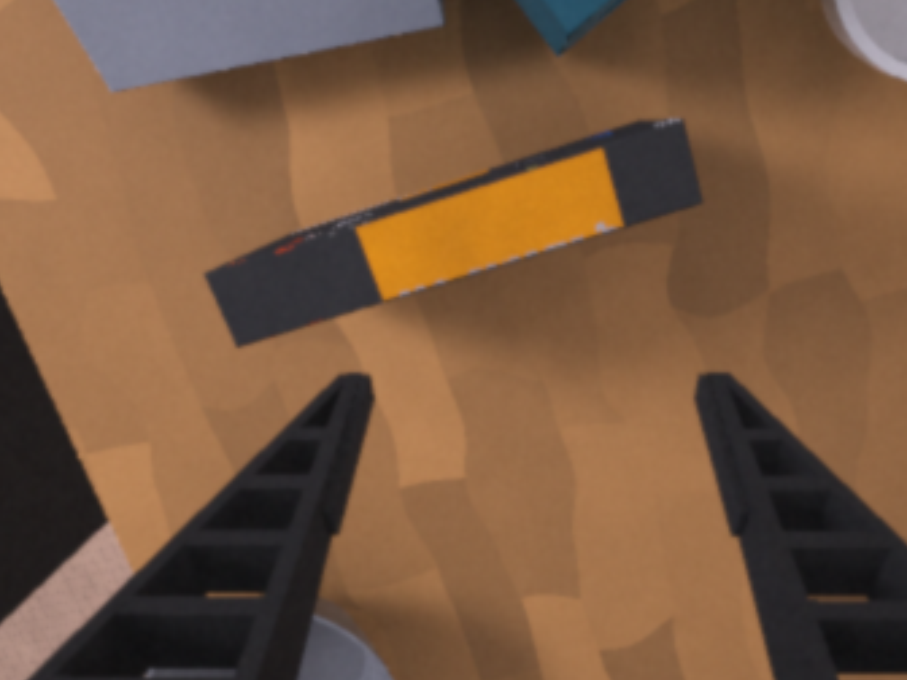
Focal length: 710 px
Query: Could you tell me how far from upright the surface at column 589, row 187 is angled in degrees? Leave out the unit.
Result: 90
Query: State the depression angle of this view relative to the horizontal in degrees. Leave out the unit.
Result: 72
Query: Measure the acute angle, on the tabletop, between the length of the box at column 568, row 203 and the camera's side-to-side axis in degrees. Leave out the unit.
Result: 19
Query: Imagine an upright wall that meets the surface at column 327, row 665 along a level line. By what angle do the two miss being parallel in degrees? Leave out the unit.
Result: 90
